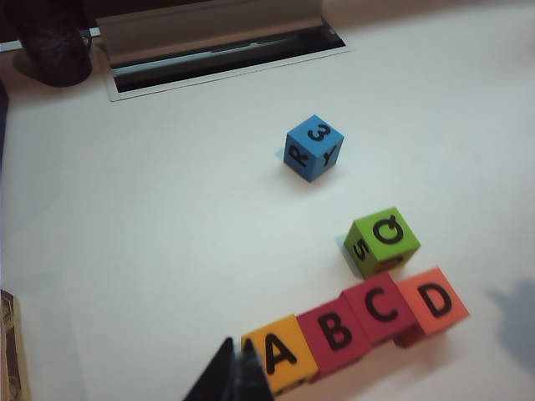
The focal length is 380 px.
If the lime-green cube at pixel (381, 241) drifted to the left in the image and the yellow block at pixel (288, 362) didn't move, would the two get closer horizontally?
yes

Bucketing x into two bins where bin 0 is the right half, which does the lime-green cube at pixel (381, 241) fall in, column 1 or column 0?
column 0

